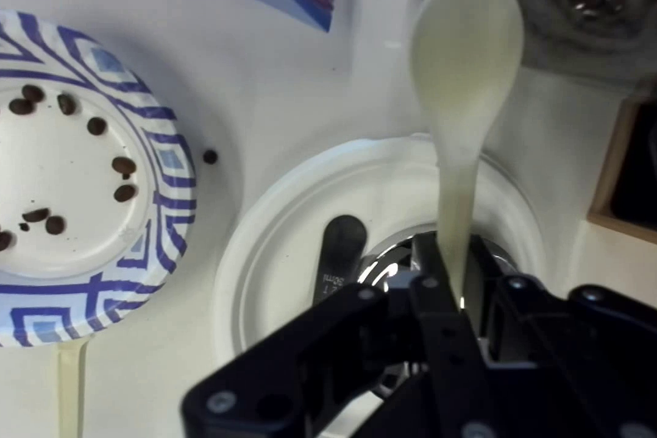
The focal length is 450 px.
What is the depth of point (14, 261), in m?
0.232
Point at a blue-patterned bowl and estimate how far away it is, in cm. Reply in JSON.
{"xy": [176, 181], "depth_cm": 21.3}
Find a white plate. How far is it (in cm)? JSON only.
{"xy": [246, 292], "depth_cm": 25.8}
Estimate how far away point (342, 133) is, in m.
0.266
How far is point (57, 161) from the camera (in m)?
0.229
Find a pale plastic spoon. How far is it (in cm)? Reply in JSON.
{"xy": [466, 56], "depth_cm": 16.8}
